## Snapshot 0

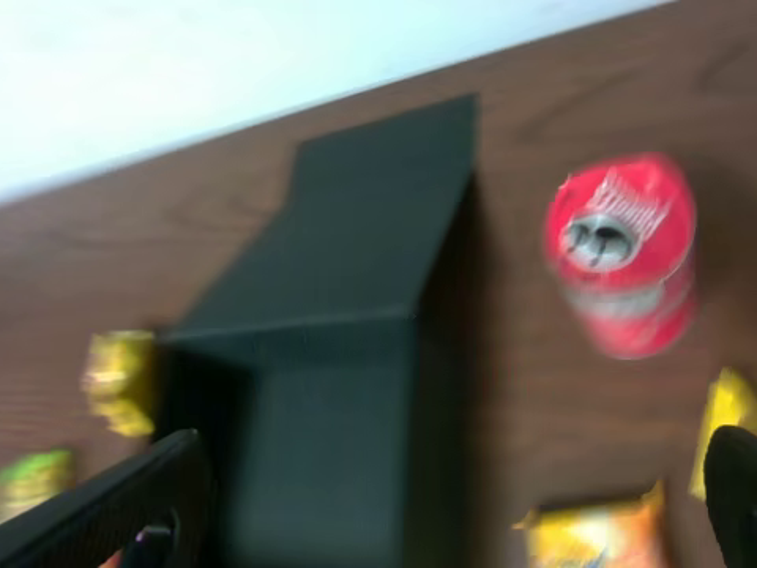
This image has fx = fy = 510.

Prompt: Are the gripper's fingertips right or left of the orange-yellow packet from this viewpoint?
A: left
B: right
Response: A: left

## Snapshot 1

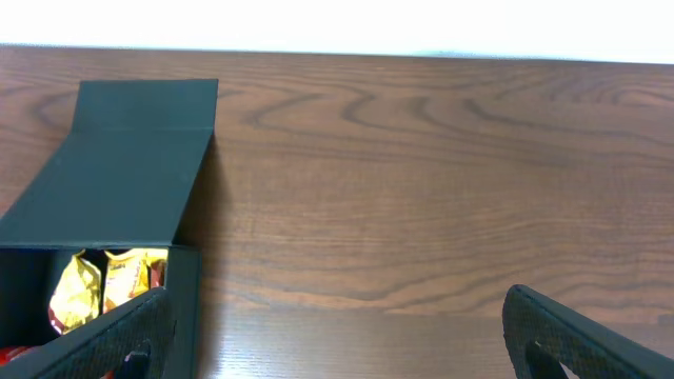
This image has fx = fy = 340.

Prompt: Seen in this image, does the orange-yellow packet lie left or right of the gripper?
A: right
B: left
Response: B: left

